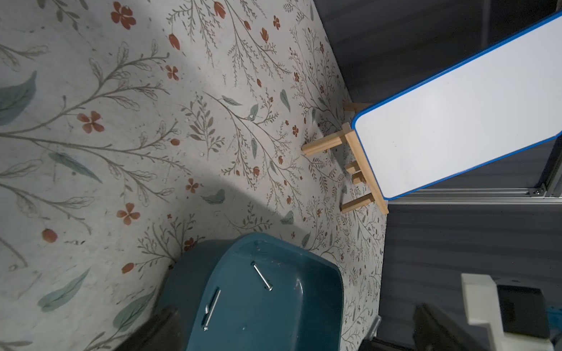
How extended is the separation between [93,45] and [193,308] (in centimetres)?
17.3

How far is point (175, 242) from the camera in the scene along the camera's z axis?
208 mm

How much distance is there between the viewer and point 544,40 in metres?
0.265

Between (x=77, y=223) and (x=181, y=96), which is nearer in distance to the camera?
(x=77, y=223)

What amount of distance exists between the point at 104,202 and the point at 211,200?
0.086 m

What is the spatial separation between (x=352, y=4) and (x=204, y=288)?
51.9 centimetres

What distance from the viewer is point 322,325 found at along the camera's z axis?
0.326 m

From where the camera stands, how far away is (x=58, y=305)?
0.149m

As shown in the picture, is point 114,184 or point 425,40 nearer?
point 114,184

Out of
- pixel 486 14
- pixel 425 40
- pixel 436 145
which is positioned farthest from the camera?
pixel 425 40

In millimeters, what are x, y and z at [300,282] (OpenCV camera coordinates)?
(29, 145, 347)

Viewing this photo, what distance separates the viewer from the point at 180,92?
218 mm

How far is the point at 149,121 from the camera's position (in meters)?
0.196

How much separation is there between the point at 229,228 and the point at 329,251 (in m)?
0.251

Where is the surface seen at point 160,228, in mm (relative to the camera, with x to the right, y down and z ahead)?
(-95, 40, 198)

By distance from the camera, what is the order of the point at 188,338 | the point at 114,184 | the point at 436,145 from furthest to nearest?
the point at 436,145 > the point at 114,184 > the point at 188,338

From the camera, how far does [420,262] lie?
0.751 metres

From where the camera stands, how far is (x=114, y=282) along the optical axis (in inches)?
6.76

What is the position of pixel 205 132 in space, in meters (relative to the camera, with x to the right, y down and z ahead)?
(-0.071, -0.038, 0.237)

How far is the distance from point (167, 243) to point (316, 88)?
341 millimetres

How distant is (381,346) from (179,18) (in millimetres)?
329

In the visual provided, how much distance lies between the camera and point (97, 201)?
6.55 inches
